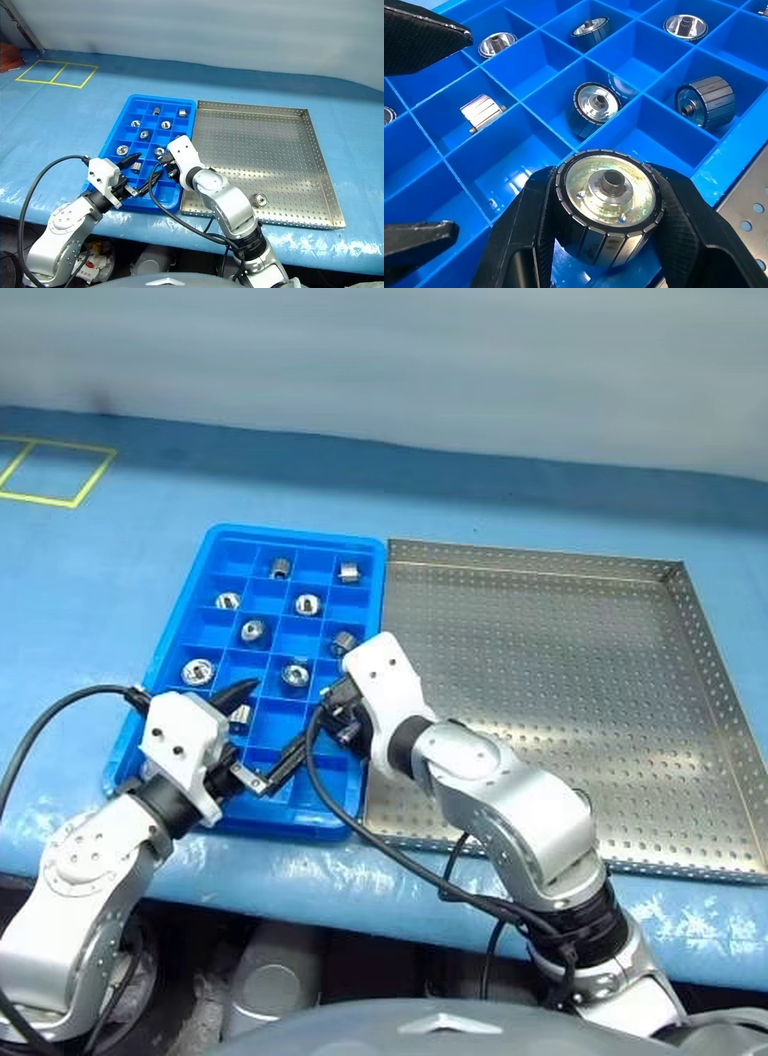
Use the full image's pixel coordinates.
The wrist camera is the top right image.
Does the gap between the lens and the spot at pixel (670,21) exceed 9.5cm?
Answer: Yes
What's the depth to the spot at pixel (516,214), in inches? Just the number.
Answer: 2.6
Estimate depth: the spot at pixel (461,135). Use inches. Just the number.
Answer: 7.2
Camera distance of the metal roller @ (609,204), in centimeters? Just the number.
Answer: 7.3
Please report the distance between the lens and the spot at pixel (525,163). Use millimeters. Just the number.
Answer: 167
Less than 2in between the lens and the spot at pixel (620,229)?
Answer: No
